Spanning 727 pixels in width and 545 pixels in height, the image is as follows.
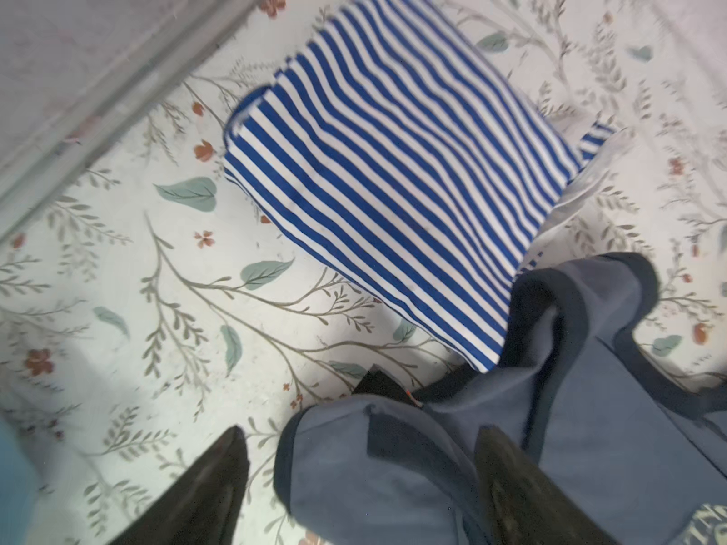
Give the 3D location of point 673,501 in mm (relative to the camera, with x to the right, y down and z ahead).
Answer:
(222, 152, 215)

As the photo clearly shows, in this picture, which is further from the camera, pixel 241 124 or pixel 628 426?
pixel 628 426

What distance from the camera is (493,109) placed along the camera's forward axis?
17.4 centimetres

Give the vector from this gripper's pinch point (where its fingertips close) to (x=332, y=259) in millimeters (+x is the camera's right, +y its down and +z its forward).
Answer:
(-18, -57, 73)

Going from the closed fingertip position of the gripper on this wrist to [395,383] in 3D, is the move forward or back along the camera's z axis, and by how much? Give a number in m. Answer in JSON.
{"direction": "forward", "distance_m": 0.089}

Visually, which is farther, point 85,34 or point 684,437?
point 684,437

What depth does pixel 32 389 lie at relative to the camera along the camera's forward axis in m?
0.16

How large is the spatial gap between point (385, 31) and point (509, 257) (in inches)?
5.43

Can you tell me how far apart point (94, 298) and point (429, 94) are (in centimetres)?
21.1

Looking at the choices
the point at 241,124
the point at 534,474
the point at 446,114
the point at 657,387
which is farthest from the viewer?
the point at 657,387

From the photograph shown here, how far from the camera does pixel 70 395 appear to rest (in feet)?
0.55

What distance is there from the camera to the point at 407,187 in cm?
15.8

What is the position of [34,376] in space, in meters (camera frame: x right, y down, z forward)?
(-0.174, 0.052, 0.164)

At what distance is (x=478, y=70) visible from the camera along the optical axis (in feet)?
0.57

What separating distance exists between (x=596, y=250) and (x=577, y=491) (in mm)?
157

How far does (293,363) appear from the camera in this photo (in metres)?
0.18

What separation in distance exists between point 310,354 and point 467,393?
0.312 feet

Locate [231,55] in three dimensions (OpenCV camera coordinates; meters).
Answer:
(-0.080, -0.124, 0.187)

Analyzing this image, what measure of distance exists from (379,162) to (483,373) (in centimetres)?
12.6

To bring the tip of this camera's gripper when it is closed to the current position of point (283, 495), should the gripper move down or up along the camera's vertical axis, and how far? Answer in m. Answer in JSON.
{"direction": "down", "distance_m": 0.067}

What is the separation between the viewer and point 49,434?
6.46 inches

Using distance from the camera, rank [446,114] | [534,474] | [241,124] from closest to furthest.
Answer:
[534,474]
[241,124]
[446,114]

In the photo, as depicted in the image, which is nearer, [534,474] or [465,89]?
[534,474]

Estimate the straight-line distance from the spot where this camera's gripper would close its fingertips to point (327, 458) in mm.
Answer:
94

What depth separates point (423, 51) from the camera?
0.16 meters

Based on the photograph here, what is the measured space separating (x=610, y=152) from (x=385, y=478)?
237mm

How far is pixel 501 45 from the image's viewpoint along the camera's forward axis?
215mm
